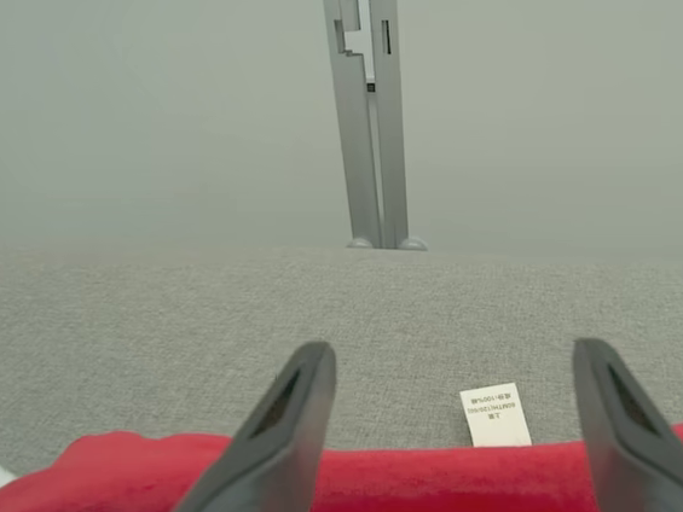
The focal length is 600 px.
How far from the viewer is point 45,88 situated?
83.7cm

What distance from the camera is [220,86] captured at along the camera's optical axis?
76.9 centimetres

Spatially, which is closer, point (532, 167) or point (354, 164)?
point (532, 167)

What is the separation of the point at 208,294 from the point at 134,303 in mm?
46

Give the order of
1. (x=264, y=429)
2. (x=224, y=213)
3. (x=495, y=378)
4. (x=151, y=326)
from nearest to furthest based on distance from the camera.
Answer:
(x=264, y=429) → (x=495, y=378) → (x=151, y=326) → (x=224, y=213)

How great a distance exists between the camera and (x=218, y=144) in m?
0.80

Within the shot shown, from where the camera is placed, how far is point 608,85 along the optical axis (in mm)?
640

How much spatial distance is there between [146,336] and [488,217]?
1.620ft

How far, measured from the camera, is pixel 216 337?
0.35m

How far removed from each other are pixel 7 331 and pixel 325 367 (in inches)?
13.61

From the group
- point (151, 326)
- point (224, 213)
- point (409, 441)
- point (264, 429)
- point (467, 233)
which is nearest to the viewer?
point (264, 429)

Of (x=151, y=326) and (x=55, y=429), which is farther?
(x=151, y=326)

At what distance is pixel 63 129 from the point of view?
857mm

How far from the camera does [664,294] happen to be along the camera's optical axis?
1.159 feet

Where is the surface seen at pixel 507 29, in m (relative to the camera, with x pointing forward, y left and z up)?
(0.650, -0.180, 0.245)

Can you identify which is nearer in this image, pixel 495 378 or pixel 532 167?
pixel 495 378

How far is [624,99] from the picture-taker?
2.103 feet

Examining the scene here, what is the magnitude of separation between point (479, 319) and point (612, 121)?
428 millimetres

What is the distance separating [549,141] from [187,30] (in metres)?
0.44

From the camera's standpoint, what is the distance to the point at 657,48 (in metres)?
0.61

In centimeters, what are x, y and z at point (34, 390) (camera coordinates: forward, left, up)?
(32.6, 15.7, -7.0)

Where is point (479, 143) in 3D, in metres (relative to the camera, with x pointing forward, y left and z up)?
(0.709, -0.165, 0.134)

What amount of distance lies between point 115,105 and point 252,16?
22.4 centimetres
